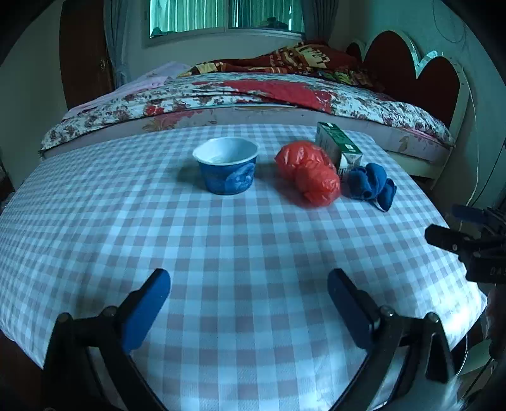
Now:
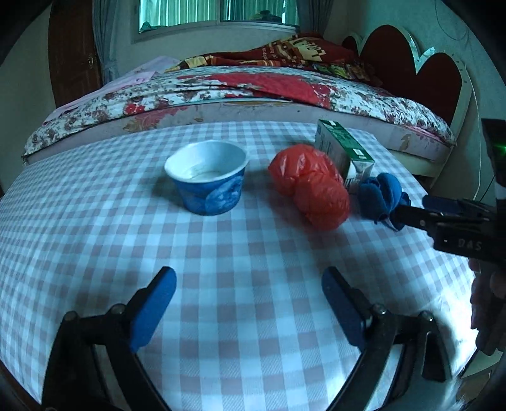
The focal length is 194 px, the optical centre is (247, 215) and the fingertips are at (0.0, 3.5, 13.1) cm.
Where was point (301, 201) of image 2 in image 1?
[300, 183]
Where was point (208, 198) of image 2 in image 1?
[228, 179]
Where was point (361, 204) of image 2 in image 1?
[351, 188]
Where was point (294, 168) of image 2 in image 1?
[295, 158]
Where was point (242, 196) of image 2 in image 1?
[254, 181]
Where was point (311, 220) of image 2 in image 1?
[308, 197]
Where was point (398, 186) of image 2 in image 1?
[382, 173]
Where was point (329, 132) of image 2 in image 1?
[326, 131]
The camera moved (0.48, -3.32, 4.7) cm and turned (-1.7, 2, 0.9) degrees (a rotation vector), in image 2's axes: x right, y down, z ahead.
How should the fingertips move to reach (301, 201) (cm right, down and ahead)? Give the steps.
Match in image 1: (300, 183)
Lens distortion: too large to triangulate
Depth by eye: about 17.9 cm
Right of the camera: about 5.1 cm
Down from the camera: about -1.4 cm
From the fingertips = (right, down, depth) - fingertips = (5.1, -1.4, 17.9) - (0.0, 3.5, 13.1) = (5.1, -4.9, 4.8) cm
Between the fingers? no
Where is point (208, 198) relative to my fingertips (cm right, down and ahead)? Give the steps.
Match in image 1: (228, 179)
Lens distortion: small
With the camera's turn undone = (228, 179) rotated by (1.7, -2, -0.9) degrees = (220, 173)
Disparity in y = 173 - 198 = -25 px
Pixels from centre = 173 - 215 = -42 px
Depth = (focal length * move down - pixels from centre * move ahead) / disparity = (194 * (-3.32) - (-42) * 4.7) / (-25) = (-644.08 - (-197.4)) / (-25) = -446.68 / (-25) = 17.9 cm
Right of the camera = (x - centre x) * depth / focal length = (208 - 247) * 17.9 / 194 = -3.6 cm
Down from the camera = (y - centre y) * depth / focal length = (198 - 215) * 17.9 / 194 = -1.6 cm
From the fingertips = (right, down, depth) - fingertips = (-3.6, -1.6, 17.9) - (0.0, 3.5, 13.1) = (-3.6, -5.1, 4.8) cm
Between the fingers? no
